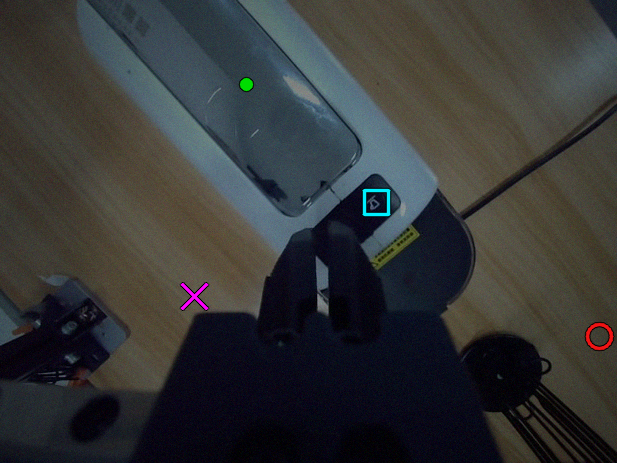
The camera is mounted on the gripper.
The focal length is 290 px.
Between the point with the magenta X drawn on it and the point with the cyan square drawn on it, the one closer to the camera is the point with the cyan square drawn on it.
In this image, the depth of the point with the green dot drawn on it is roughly 5.2 inches.
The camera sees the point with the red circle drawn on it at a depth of 14.3 inches.
